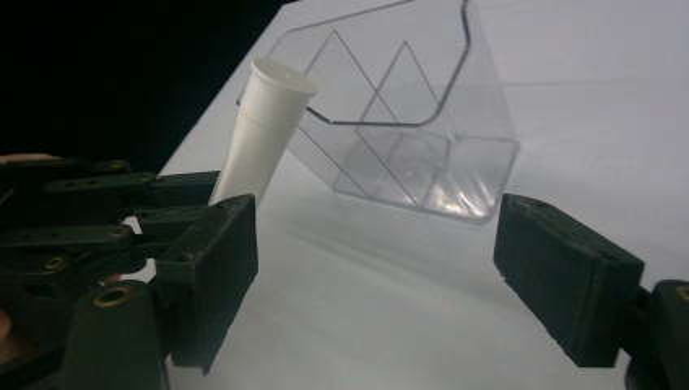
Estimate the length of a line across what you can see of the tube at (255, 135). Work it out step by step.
Actual span ≈ 2.1 cm
Opposite edges: (234, 128), (286, 146)
Span in the image = √((286 - 234)² + (146 - 128)²) = 55 px
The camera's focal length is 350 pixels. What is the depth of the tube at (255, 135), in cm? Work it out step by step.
Distance from the camera = focal length × actual span / span in the image = 350 × 2.1 / 55 = 13.4 cm
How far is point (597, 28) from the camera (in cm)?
21.8
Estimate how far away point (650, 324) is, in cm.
6.1
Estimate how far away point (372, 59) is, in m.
0.203
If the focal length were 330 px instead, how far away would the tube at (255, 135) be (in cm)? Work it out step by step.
Distance from the camera = focal length × actual span / span in the image = 330 × 2.1 / 55 = 12.6 cm
